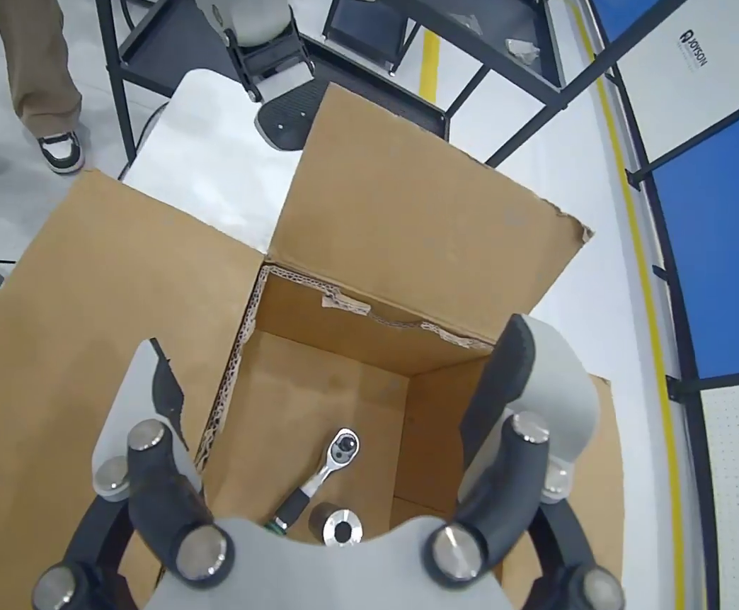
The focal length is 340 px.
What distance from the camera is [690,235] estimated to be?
6.664ft

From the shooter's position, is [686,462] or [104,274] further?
[686,462]

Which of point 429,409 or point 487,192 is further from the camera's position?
point 429,409

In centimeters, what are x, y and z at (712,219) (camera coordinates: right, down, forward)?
(196.1, -48.3, 194.6)

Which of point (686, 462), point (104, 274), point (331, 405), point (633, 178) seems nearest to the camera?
point (104, 274)

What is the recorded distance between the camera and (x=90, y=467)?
0.524ft

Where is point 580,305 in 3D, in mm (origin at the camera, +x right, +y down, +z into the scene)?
(1019, 20, 1704)

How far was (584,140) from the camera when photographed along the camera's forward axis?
228.6 cm

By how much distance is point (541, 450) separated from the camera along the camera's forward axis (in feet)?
0.24

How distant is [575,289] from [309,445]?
175.0 cm

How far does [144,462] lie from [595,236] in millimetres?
2330

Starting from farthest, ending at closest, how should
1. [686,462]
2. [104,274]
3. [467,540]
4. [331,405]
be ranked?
[686,462] > [331,405] > [104,274] > [467,540]

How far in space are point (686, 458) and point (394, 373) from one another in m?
2.09

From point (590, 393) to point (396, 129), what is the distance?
200 mm

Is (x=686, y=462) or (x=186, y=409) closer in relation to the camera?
(x=186, y=409)

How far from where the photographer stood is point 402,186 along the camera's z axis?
0.24m

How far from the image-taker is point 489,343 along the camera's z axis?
320mm

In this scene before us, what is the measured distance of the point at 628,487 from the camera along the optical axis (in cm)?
146.8

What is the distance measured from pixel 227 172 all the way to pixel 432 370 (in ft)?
1.19

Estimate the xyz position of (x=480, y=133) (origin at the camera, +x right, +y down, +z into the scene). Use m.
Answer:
(0.578, -0.876, 1.801)

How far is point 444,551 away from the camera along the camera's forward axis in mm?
57

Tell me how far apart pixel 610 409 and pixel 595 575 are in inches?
13.00

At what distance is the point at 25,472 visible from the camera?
0.473ft
